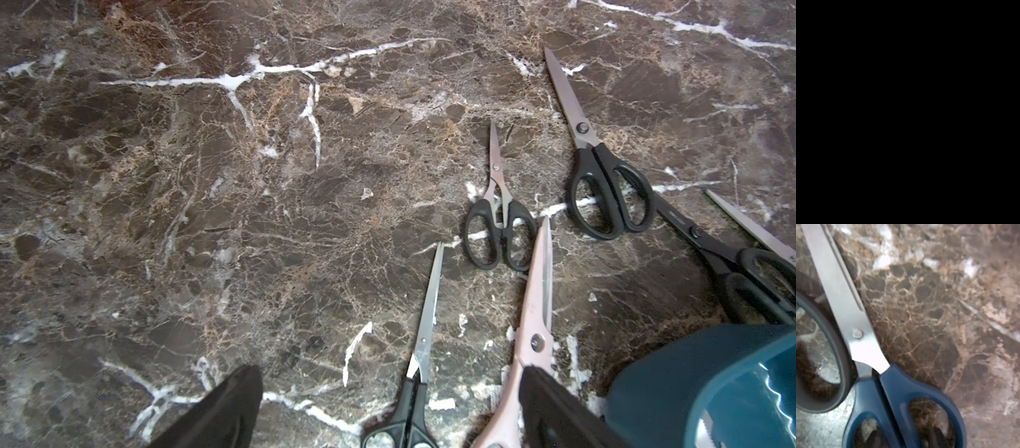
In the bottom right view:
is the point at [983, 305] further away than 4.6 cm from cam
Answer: Yes.
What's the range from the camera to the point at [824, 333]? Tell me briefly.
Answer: 7.7 cm.
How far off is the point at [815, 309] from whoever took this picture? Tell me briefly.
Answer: Somewhere near 7.6 cm.
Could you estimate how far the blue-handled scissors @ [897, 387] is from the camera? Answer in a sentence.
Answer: That's 8.3 cm.
